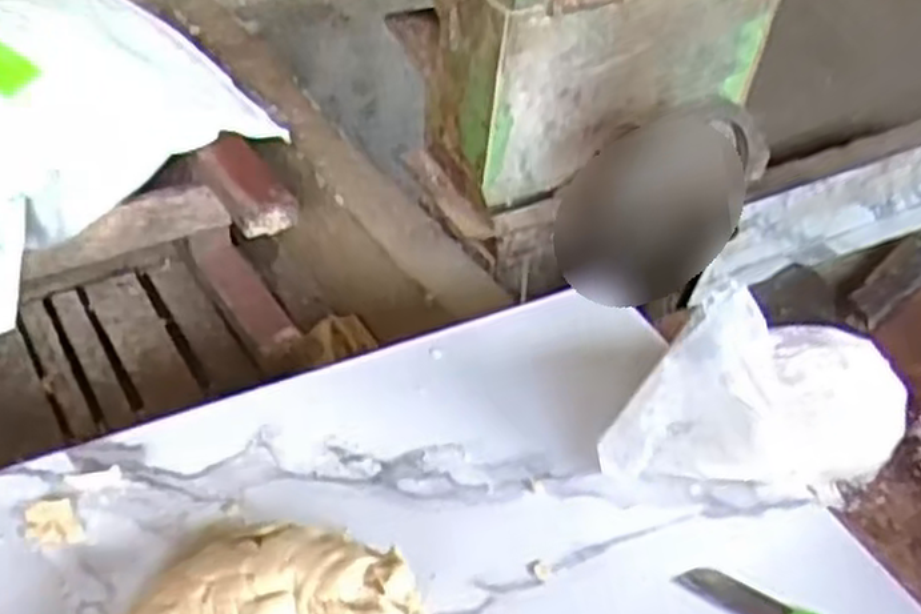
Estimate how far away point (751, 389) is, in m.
0.491
